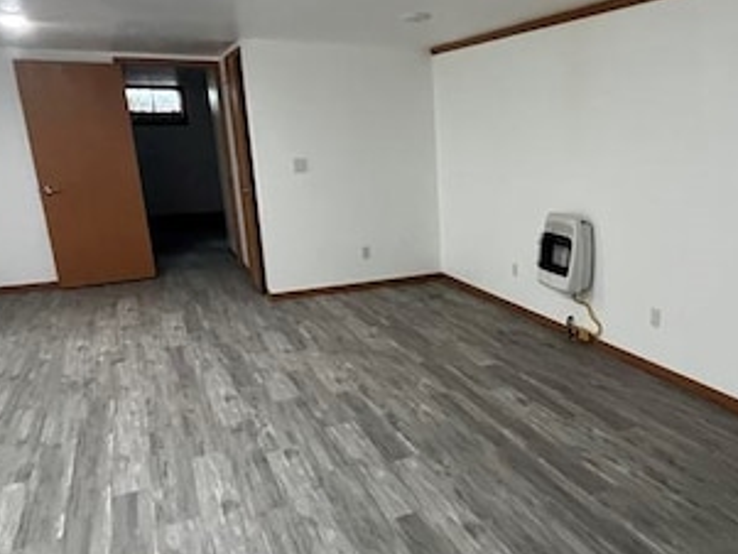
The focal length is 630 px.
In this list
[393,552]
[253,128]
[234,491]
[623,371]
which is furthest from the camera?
[253,128]

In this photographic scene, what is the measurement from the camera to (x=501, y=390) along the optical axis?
353 centimetres

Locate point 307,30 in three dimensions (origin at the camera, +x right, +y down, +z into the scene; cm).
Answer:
(-37, -183, 501)

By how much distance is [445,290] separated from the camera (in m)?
5.96

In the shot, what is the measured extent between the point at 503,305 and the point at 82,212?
422cm

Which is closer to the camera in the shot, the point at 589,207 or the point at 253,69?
the point at 589,207

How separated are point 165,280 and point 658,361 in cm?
513

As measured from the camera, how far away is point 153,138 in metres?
10.8

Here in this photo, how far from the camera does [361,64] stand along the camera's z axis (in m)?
5.83

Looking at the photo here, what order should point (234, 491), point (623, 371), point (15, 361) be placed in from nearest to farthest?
point (234, 491) → point (623, 371) → point (15, 361)

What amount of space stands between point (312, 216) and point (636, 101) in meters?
3.25

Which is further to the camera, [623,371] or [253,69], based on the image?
[253,69]

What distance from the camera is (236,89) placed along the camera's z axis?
5.95 meters

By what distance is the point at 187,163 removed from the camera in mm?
10980

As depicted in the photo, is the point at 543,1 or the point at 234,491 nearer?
the point at 234,491

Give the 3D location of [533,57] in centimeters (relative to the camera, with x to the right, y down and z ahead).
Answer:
(123, -158, 444)

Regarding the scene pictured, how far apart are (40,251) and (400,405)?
4.77 m

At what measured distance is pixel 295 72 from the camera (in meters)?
5.70

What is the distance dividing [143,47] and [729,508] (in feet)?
19.9

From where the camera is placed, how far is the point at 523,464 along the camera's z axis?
8.89ft

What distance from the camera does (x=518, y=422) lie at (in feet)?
10.2

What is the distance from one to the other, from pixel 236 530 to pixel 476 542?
93 cm

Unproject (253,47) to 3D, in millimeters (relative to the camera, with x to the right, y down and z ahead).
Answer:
(-833, -1859, 5566)
